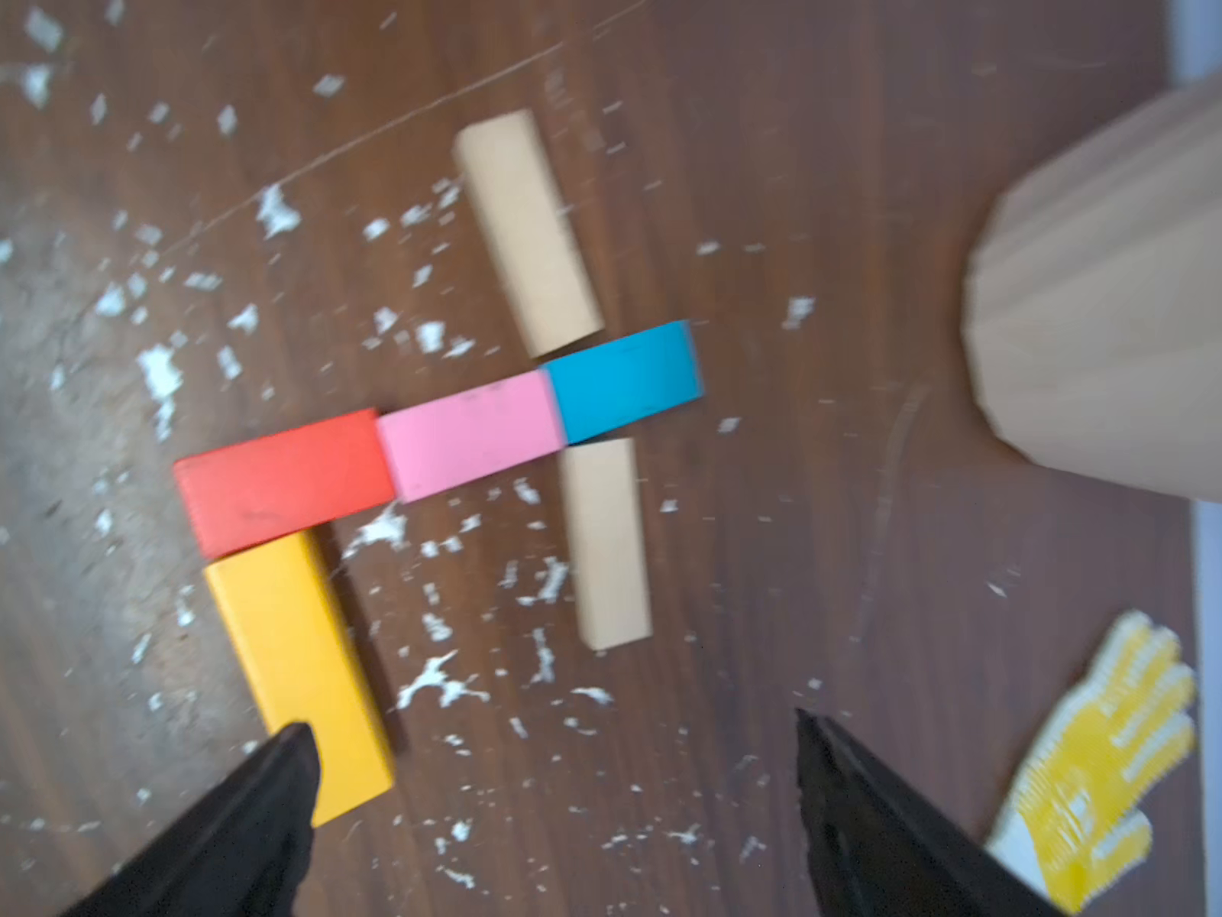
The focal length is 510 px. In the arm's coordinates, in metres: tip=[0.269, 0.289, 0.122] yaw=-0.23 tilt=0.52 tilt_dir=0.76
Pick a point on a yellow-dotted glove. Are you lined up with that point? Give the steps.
Yellow-dotted glove: at (1071, 832)
Spot straight below the gripper: (460, 594)
Gap right in the image ≈ 0.363 m
Gap up in the image ≈ -0.158 m
Image right, in the arm's axes = (cos(yaw), sin(yaw)) = (cos(-0.23), sin(-0.23)) = (0.974, -0.228)
Image up, in the arm's axes = (-sin(yaw), cos(yaw)) = (0.228, 0.974)
Move = gap right × image right + gap up × image up = 0.363 × (0.974, -0.228) + (-0.158) × (0.228, 0.974) = (0.318, -0.237) m
New position = tip + move = (0.269, 0.289) + (0.318, -0.237) = (0.587, 0.052) m
Length of the move = √(0.318² + (-0.237)²) = 0.397 m
Lined up (within 0.02 m)? 0.397 ≥ 0.02, so no
